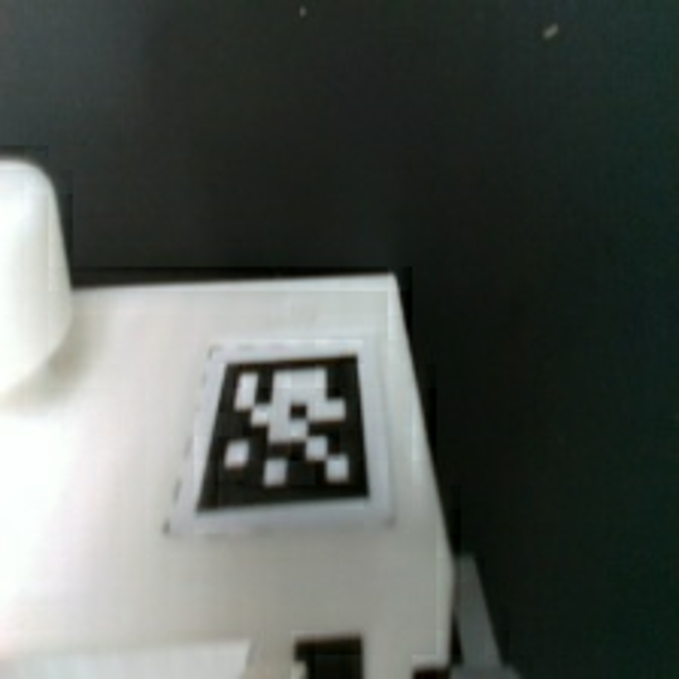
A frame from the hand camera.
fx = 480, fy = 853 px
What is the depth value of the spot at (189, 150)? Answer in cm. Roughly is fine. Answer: 9 cm
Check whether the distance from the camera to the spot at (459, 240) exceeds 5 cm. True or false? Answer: true
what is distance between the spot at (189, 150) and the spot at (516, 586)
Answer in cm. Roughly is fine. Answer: 8 cm
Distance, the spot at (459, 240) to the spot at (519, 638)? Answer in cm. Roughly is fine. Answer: 6 cm
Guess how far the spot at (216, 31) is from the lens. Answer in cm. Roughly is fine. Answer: 8 cm
